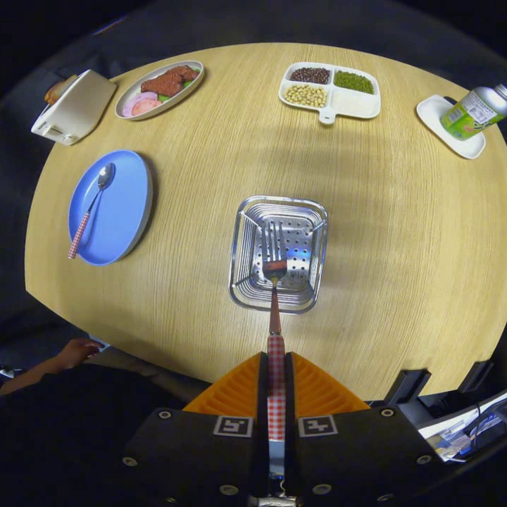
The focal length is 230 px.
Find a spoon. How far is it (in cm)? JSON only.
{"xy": [90, 208], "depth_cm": 28.2}
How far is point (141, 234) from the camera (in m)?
0.293
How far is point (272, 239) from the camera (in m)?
0.261
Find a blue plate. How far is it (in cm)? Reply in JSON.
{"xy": [123, 211], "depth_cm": 28.3}
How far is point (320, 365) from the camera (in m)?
0.265
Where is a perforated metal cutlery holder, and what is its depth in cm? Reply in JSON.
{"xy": [251, 211], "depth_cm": 26.4}
